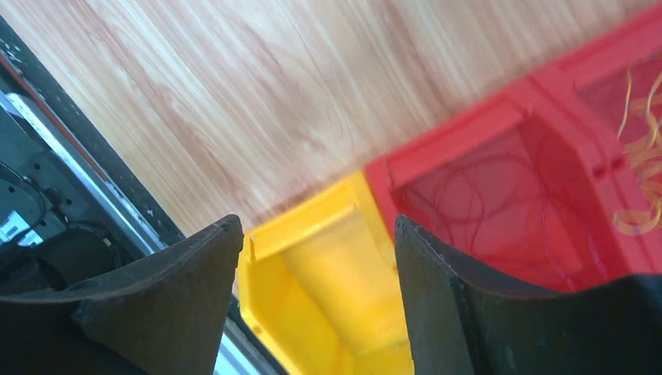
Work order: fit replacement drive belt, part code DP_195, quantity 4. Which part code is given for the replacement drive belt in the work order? DP_195
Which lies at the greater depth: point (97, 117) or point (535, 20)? The farther one is point (97, 117).
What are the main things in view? Gripper fingers, yellow bin, red bins, tabletop, yellowish loops or strands, metal rail, dark cable
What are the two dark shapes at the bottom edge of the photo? Gripper fingers
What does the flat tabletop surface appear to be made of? Wood or wood-look laminate
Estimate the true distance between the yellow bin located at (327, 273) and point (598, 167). Just about 0.213 m.
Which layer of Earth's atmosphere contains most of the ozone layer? The stratosphere
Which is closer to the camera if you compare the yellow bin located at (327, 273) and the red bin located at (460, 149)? the red bin
